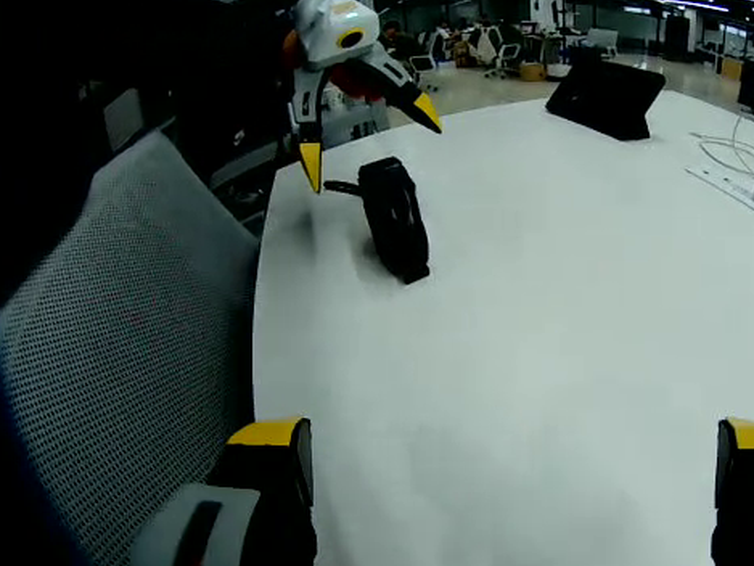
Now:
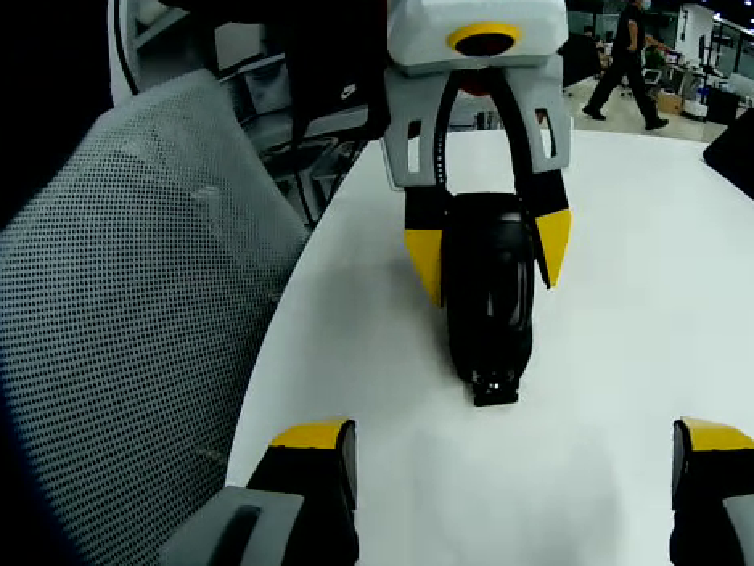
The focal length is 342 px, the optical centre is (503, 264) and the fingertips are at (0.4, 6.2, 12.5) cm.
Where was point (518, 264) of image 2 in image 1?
[403, 189]
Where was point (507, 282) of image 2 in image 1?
[400, 197]
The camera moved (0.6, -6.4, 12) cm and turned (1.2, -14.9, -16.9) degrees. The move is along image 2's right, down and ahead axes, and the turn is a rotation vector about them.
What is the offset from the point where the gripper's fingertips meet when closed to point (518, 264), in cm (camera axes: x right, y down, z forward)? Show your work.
In image 1: (403, 189)
Lens distortion: too large to triangulate
Estimated depth ~ 15.6 cm
Right of the camera = (x - centre x) * depth / focal length = (518 - 503) * 15.6 / 342 = 0.7 cm
Down from the camera = (y - centre y) * depth / focal length = (264 - 264) * 15.6 / 342 = 0.0 cm
Offset = (right, down, depth) - fingertips = (0.7, 0.0, 15.6) - (0.4, 6.2, 12.5) = (0.3, -6.2, 3.1) cm
If I closed now, would that point be between the fingertips? no
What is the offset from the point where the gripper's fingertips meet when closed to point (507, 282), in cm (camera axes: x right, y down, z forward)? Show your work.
In image 1: (400, 197)
Lens distortion: too large to triangulate
Estimated depth ~ 15.4 cm
Right of the camera = (x - centre x) * depth / focal length = (507 - 503) * 15.4 / 342 = 0.2 cm
Down from the camera = (y - centre y) * depth / focal length = (282 - 264) * 15.4 / 342 = 0.8 cm
Offset = (right, down, depth) - fingertips = (0.2, 0.8, 15.4) - (0.4, 6.2, 12.5) = (-0.2, -5.4, 2.9) cm
If I closed now, would that point be between the fingertips? no
